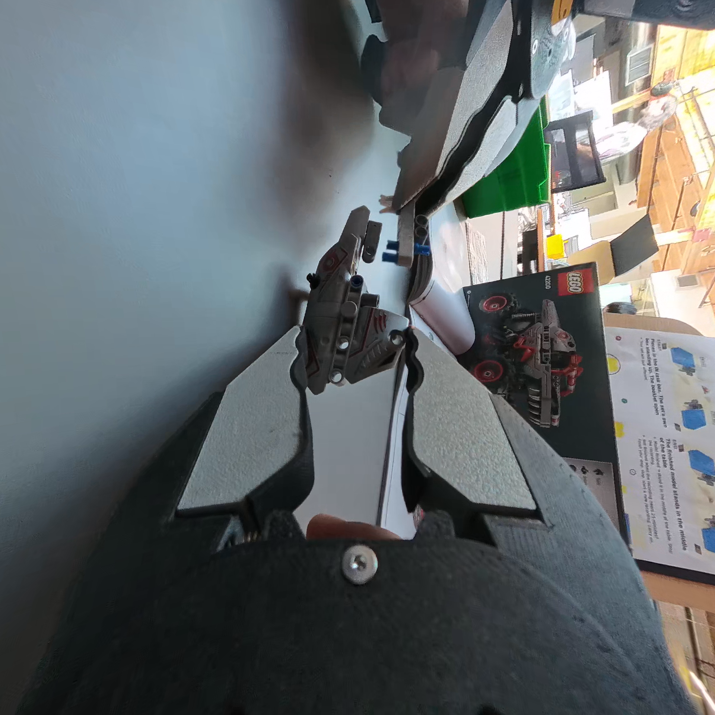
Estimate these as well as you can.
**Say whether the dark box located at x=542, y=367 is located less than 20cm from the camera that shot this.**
No.

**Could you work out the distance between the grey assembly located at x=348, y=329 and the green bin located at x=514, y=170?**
Close to 38cm.

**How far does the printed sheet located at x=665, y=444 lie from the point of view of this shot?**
Somewhere near 36cm.

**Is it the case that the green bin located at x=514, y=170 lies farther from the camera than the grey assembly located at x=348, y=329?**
Yes.

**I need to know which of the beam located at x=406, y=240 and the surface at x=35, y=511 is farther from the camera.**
That's the beam located at x=406, y=240.

